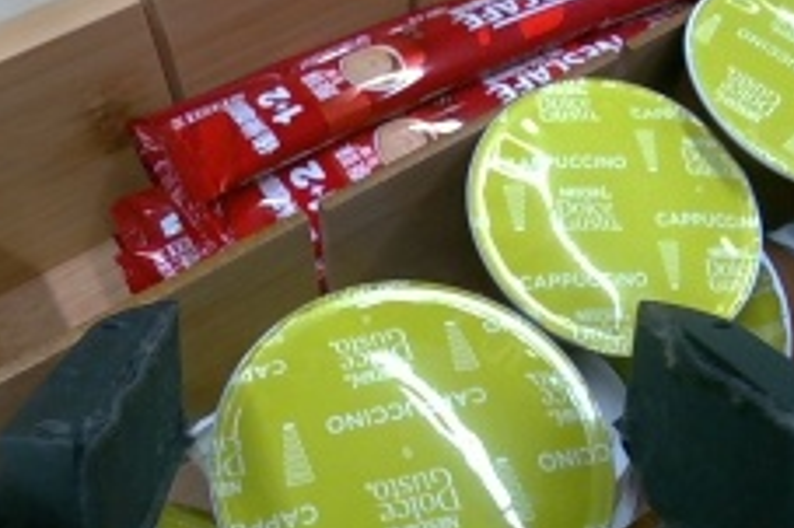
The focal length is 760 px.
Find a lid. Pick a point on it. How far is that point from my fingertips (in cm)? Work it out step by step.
Where the fingertips would meet: at (398, 344), depth ≈ 11.2 cm
Lid: at (414, 449), depth ≈ 9.9 cm
Forward = object depth − fingertip depth = 9.9 − 11.2 = -1.3 cm
Right of the fingertips ≈ 0.1 cm
Down from the fingertips ≈ 1.3 cm
Straight-line distance = √(forward² + right² + down²) = √((-1.3)² + 0.1² + 1.3²) = 1.8 cm
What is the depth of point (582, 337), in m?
0.124
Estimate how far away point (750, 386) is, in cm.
7.4
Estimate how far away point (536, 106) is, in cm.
13.7
